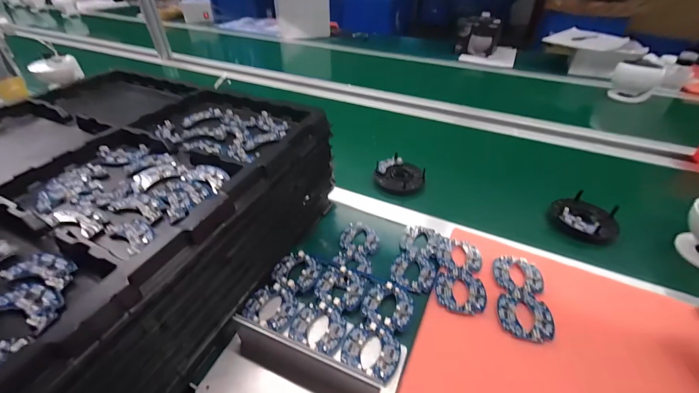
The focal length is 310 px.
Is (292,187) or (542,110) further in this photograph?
(542,110)

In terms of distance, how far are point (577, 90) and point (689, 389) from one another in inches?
40.60

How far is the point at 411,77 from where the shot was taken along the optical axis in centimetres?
155.3

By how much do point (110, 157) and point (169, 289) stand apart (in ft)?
0.81

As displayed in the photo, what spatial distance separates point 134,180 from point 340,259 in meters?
0.30

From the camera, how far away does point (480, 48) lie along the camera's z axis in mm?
1340

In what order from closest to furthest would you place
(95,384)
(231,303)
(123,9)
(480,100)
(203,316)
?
(95,384), (203,316), (231,303), (480,100), (123,9)

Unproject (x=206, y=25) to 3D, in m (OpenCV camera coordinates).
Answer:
(-0.850, -1.021, 1.858)

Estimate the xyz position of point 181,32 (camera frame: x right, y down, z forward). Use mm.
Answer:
(-997, -975, 1851)

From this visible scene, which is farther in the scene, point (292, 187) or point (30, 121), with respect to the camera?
point (30, 121)

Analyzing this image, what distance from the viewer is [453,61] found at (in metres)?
1.39

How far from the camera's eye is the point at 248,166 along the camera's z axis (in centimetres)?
37.6

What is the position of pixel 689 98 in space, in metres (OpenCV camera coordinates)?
(1.460, -0.422, 1.339)

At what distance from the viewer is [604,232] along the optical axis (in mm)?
517

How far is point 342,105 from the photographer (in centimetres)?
110.8

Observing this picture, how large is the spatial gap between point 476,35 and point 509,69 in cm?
20.9

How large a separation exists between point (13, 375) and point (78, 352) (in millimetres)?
34

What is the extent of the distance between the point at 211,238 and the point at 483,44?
4.600 ft

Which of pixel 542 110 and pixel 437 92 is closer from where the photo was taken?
pixel 542 110

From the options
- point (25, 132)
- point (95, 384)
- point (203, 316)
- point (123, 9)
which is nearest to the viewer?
point (95, 384)

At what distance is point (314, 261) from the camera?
1.543 ft

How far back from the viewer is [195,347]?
353mm

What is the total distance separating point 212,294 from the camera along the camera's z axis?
13.96 inches
